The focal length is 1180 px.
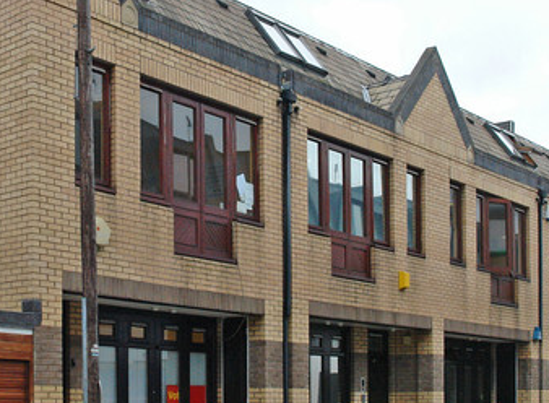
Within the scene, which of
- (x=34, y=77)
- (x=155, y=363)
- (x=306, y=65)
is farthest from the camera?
(x=306, y=65)

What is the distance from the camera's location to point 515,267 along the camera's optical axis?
92.3 ft

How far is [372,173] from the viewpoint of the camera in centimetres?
2257

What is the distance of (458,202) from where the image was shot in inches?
1013

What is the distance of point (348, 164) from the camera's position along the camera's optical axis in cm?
2171

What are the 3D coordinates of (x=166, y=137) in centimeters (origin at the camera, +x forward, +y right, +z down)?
(1706, -156, -93)

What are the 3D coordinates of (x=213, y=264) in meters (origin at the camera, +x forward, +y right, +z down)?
(17.61, -0.90, 0.92)

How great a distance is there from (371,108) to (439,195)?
3.29 meters

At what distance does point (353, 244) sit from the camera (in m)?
21.4

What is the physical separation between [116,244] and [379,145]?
7975mm

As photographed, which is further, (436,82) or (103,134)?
(436,82)

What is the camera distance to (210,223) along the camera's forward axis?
58.5 ft

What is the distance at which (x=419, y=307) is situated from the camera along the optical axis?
23.4 meters

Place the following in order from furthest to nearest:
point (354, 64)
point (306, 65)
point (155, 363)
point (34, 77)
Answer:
point (354, 64) > point (306, 65) > point (155, 363) > point (34, 77)

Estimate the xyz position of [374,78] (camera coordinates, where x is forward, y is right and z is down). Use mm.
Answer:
(26200, 2216, -2722)

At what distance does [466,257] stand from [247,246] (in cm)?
835

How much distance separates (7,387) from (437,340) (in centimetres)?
1177

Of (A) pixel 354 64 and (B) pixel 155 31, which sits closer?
(B) pixel 155 31

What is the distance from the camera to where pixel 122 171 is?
1597 cm

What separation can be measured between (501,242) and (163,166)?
12.9m

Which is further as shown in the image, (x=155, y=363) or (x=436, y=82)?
(x=436, y=82)

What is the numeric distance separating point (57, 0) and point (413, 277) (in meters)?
10.6

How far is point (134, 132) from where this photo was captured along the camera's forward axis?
16.3m
